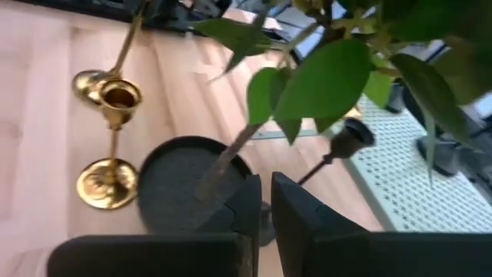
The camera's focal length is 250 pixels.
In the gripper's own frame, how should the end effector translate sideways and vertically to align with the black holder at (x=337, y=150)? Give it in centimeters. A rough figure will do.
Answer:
Right by 7 cm / down by 3 cm
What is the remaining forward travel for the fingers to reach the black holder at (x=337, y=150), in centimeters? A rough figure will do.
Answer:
11 cm
